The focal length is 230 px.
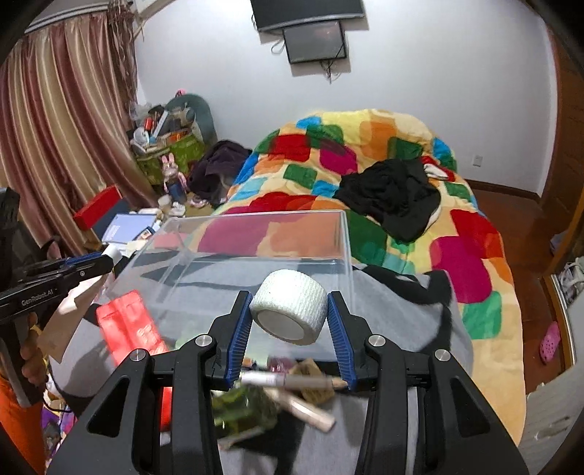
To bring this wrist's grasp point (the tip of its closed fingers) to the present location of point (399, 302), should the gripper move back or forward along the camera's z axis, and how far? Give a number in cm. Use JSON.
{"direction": "forward", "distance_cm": 9.0}

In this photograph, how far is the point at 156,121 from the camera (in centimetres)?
151.3

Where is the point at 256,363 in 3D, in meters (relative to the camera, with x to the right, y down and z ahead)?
(-0.028, 0.111, 0.186)

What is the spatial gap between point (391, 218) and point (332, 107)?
4.142 ft

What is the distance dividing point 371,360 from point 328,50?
1.624m

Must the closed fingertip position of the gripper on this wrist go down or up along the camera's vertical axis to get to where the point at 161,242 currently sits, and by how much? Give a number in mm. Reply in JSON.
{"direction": "up", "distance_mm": 36}

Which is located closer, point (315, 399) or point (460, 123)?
point (315, 399)

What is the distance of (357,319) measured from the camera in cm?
9.1

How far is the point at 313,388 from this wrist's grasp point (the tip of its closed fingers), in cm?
8.8

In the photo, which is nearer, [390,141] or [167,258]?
[167,258]

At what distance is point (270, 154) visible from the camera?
776 mm

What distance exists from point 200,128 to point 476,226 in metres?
1.871

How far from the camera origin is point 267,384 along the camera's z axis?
159mm

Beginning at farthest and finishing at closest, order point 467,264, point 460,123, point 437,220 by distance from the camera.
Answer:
point 460,123
point 437,220
point 467,264

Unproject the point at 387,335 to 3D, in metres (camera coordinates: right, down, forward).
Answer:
(0.103, 0.095, 0.200)

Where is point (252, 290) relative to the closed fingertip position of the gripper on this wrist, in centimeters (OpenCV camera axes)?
(-4.5, 2.4, 14.9)

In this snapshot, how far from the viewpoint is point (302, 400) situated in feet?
0.503

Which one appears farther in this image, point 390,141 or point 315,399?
point 390,141

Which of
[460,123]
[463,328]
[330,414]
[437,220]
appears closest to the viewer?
[330,414]

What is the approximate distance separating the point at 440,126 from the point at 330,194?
1339 millimetres

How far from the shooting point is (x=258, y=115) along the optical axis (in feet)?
5.138

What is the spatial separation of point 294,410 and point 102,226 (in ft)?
3.906

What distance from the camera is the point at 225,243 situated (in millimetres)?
325

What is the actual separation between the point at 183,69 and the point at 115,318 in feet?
6.851

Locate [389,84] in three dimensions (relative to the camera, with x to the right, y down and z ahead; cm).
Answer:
(70.2, -108.2, 114.9)

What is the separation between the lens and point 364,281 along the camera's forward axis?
0.250 meters

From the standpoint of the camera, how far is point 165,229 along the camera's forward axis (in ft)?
0.978
